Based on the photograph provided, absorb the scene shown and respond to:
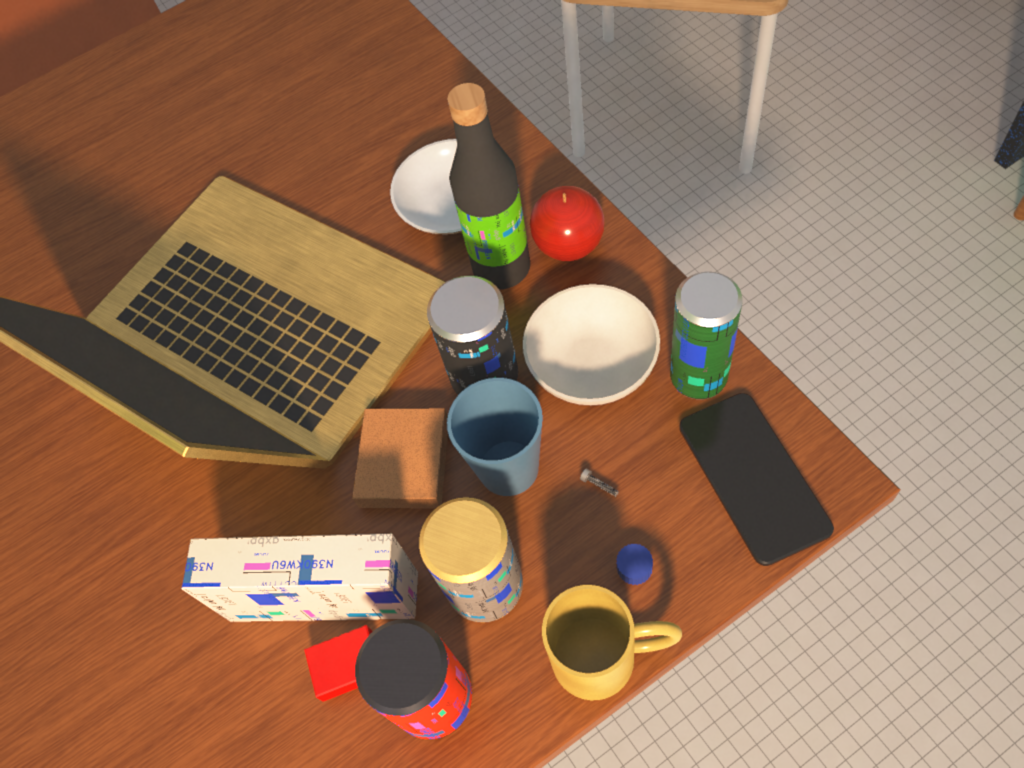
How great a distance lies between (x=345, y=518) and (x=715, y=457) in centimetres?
33.3

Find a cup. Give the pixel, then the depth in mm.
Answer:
(498, 433), 835 mm

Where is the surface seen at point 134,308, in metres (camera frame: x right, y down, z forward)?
(-0.390, -0.078, 0.958)

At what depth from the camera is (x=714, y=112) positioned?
2176mm

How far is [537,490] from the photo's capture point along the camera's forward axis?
2.710 feet

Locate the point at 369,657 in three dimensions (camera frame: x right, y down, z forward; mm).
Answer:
(-100, 191, 650)

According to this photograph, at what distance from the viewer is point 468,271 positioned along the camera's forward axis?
0.949 metres

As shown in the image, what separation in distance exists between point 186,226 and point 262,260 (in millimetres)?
106

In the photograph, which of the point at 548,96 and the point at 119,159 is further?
the point at 548,96

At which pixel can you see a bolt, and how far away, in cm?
[597, 482], 81.5 cm

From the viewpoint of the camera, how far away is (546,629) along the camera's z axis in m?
0.680

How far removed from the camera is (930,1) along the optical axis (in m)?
2.267

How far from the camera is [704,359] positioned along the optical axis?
0.782 m

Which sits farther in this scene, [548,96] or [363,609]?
[548,96]

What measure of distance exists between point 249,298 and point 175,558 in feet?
0.890

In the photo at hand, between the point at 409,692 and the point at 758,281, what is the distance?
1.494 m

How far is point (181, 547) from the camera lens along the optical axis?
2.752ft

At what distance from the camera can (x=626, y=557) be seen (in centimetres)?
77.0

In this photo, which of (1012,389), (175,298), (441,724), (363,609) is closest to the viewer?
(441,724)
